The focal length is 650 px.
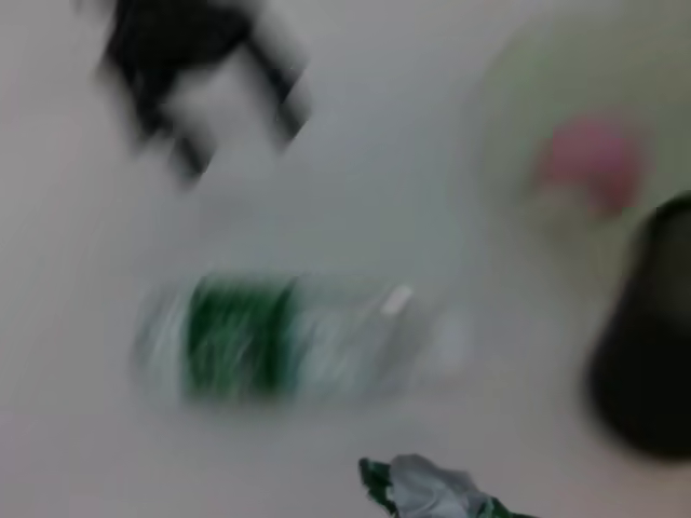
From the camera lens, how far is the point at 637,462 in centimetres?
33.4

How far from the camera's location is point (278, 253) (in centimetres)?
43.5

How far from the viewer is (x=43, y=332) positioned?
1.336 feet

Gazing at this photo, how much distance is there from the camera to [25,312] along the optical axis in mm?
418

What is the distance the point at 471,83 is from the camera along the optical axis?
20.60 inches

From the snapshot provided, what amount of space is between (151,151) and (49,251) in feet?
0.359

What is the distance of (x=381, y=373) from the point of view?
1.219 ft

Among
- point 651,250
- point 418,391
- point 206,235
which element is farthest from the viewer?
point 206,235

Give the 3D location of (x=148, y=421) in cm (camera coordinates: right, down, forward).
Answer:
(-11.3, 8.9, 36.5)

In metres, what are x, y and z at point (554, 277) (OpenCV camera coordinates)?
(0.125, 0.011, 0.406)

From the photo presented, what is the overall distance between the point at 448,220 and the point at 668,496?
20.5 cm

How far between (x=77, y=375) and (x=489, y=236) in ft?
0.879

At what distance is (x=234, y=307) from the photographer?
0.314 m

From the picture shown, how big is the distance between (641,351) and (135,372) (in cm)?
27.4

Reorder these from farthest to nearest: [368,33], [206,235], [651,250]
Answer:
[368,33] → [206,235] → [651,250]

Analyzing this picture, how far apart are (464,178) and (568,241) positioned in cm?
8.5

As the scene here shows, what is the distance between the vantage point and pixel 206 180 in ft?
1.580

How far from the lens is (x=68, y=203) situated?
478mm

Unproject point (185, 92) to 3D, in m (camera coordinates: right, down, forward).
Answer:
(-0.139, -0.140, 0.545)

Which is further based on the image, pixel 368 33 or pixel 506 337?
pixel 368 33

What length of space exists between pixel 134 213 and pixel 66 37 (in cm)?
24.6

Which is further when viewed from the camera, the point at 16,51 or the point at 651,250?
the point at 16,51

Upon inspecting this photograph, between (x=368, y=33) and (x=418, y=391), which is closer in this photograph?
(x=418, y=391)
